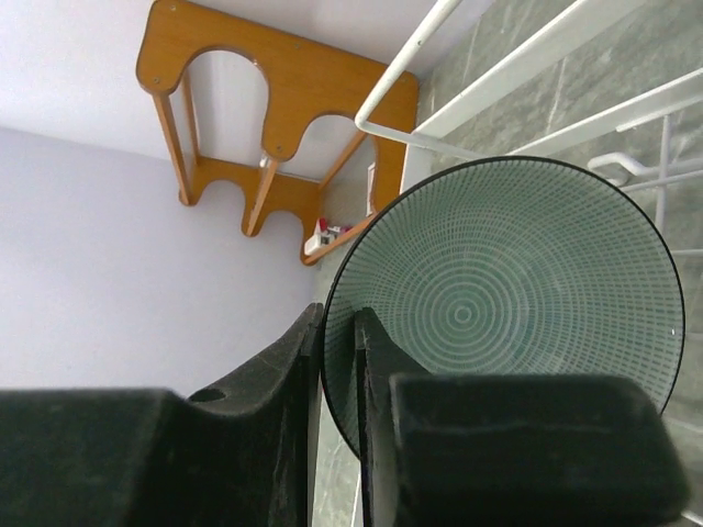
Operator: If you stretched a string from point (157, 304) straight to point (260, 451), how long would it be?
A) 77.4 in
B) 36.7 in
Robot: B
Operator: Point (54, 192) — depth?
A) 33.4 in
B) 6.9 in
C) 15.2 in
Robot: A
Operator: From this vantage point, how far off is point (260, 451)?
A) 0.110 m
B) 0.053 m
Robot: B
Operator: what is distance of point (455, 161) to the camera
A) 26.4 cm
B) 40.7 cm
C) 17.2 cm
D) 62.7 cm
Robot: B
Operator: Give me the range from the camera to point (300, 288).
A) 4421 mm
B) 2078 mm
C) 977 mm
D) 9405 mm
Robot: C
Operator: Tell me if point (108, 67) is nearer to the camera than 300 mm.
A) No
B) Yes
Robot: A
